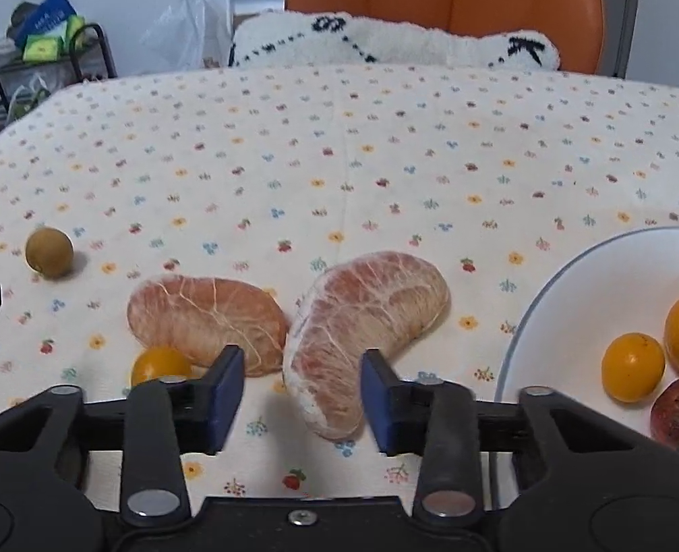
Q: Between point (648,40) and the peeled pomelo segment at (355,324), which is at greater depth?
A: Point (648,40) is the more distant one.
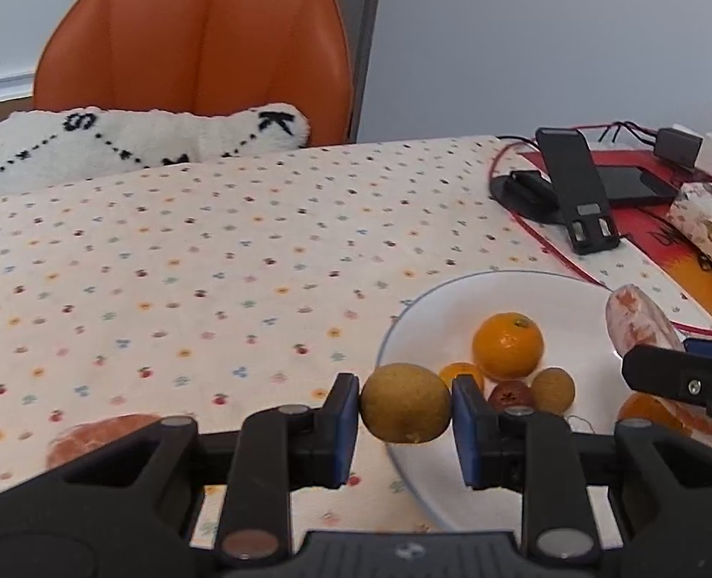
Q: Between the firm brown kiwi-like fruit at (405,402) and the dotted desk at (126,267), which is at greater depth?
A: The dotted desk is the more distant one.
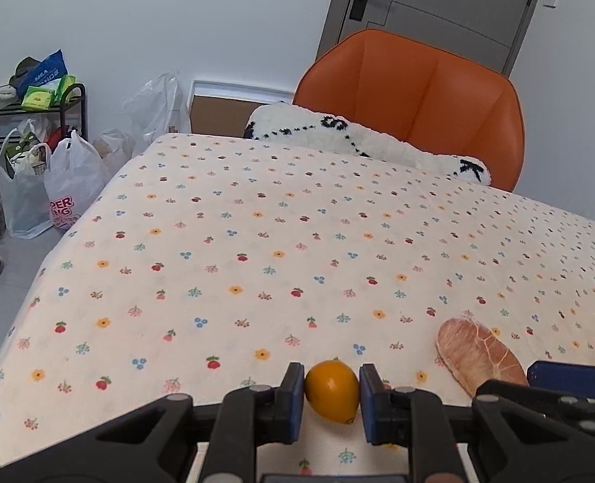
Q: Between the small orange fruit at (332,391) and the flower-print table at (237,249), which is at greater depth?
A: The flower-print table is the more distant one.
